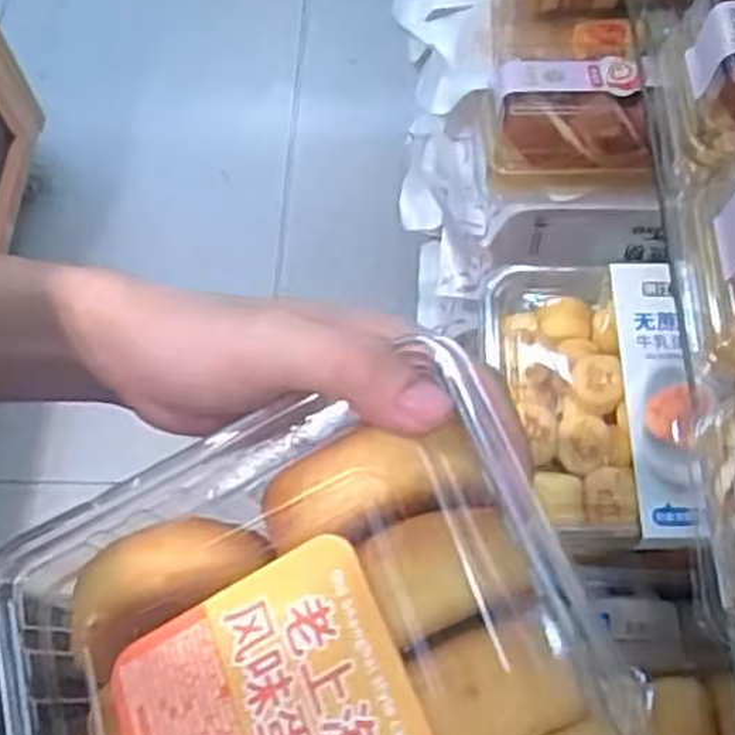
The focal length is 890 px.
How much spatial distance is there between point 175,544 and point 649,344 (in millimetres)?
341

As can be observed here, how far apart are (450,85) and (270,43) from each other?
108.1cm

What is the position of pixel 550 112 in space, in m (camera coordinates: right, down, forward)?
(0.126, -0.176, 0.594)

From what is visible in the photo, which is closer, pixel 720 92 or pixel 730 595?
pixel 730 595

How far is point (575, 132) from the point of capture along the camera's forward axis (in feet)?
1.972

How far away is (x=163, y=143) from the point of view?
1.658 metres

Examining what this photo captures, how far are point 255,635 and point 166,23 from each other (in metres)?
1.719

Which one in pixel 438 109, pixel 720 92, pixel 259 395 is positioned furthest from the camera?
pixel 438 109

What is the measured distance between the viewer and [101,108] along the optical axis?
1666 millimetres

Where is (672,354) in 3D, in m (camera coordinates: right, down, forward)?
(0.177, -0.008, 0.505)

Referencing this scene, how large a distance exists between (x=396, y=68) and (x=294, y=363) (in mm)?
1479

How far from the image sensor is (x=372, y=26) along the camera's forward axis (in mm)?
1601

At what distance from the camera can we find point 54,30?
169.2 cm

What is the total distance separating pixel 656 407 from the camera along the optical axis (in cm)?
49.0

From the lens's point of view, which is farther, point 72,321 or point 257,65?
point 257,65

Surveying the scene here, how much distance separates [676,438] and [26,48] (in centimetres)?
155.8

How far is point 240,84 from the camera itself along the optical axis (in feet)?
5.452

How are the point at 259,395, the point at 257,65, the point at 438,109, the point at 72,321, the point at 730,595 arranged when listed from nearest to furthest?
1. the point at 259,395
2. the point at 72,321
3. the point at 730,595
4. the point at 438,109
5. the point at 257,65

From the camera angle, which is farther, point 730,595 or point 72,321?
point 730,595

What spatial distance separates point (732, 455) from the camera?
0.386 meters

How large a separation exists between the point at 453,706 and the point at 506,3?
25.03 inches

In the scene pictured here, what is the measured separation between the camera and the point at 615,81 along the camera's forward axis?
61.2 cm

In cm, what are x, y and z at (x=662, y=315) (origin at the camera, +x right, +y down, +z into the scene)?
(17.5, -3.1, 51.6)
